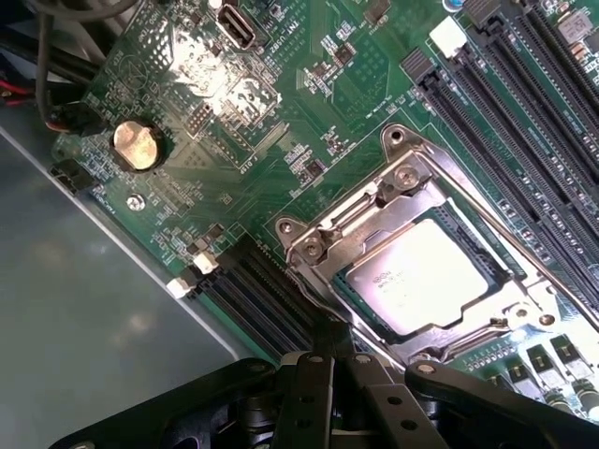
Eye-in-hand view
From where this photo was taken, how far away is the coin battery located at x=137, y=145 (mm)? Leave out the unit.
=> 147
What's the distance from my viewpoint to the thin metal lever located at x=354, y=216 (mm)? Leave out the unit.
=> 138
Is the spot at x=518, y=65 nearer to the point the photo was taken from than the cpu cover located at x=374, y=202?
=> Yes.
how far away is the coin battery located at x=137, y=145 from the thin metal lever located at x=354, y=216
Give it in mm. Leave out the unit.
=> 91
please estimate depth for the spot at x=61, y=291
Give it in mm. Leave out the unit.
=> 146
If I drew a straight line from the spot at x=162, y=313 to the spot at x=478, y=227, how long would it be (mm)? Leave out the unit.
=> 135
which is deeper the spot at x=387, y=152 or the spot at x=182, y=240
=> spot at x=182, y=240
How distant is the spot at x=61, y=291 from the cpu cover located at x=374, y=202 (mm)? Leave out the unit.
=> 128
